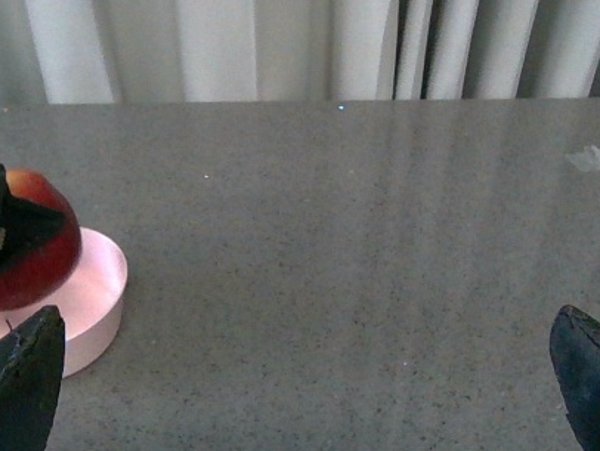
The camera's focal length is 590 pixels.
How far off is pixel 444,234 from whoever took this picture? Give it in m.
0.512 m

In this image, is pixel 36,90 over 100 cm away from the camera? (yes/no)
no

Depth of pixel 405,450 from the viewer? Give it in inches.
13.6 in

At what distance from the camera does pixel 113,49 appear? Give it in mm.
685 mm

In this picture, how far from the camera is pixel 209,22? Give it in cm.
64.8 cm

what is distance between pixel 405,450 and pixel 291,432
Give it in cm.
6.5 cm

